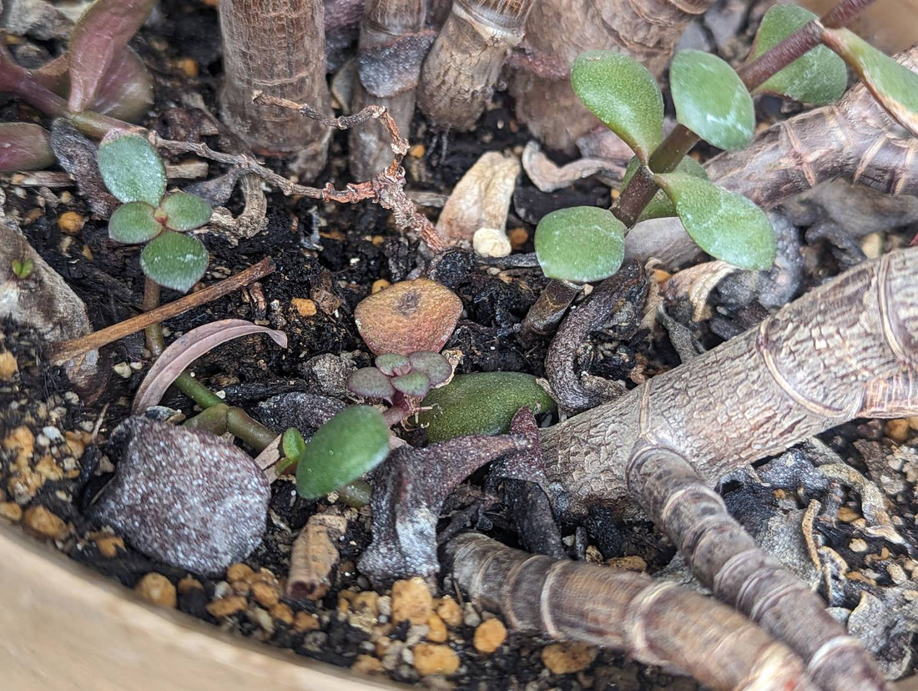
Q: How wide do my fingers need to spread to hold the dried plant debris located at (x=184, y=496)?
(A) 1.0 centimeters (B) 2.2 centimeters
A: B
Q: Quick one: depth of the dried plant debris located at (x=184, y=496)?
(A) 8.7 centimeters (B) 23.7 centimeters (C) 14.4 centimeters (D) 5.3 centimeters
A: C
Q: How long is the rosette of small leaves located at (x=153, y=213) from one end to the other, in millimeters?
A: 25 millimeters.
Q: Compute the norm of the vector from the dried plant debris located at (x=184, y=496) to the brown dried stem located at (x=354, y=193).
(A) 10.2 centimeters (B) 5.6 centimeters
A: B
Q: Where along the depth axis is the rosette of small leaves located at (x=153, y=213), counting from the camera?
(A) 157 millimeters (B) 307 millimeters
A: A
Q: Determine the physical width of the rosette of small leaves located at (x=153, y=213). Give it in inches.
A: 0.5 inches.
